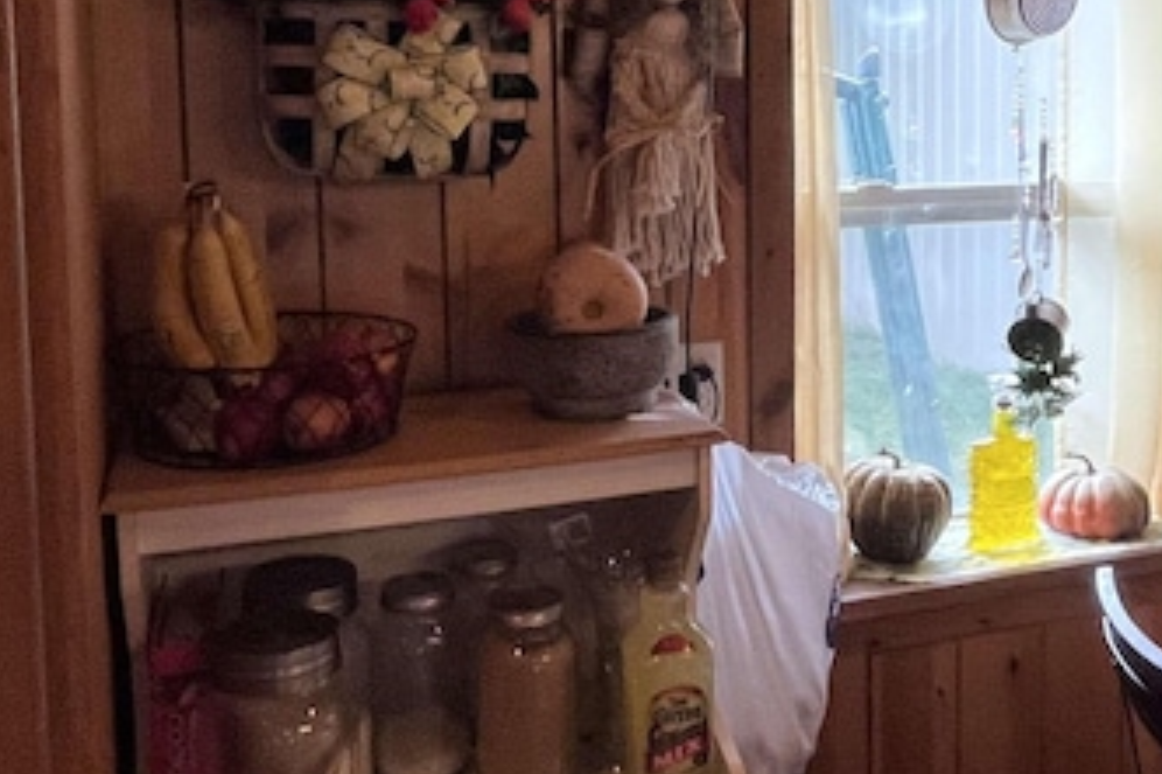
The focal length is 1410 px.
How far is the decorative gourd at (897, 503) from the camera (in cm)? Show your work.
Endpoints: (894, 453), (894, 570)
Actual size ≈ 16.4 cm
Apparent size = 570 − 453 = 117 px
Distance from the camera = focal length × actual size / apparent size = 1410 × 16.4 / 117 = 197.6 cm
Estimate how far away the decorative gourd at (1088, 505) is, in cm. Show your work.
Endpoints: (1039, 501), (1149, 501)
Actual size ≈ 16.7 cm
Apparent size = 1149 − 1039 = 110 px
Distance from the camera = focal length × actual size / apparent size = 1410 × 16.7 / 110 = 214.1 cm
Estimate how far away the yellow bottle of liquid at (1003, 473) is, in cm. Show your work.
Endpoints: (1000, 405), (1004, 558)
Actual size ≈ 23.2 cm
Apparent size = √((1004 − 1000)² + (558 − 405)²) = 153 px
Distance from the camera = focal length × actual size / apparent size = 1410 × 23.2 / 153 = 213.8 cm
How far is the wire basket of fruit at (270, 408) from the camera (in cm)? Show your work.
Endpoints: (115, 408), (408, 374)
Actual size ≈ 27.6 cm
Apparent size = √((408 − 115)² + (408 − 374)²) = 295 px
Distance from the camera = focal length × actual size / apparent size = 1410 × 27.6 / 295 = 131.9 cm
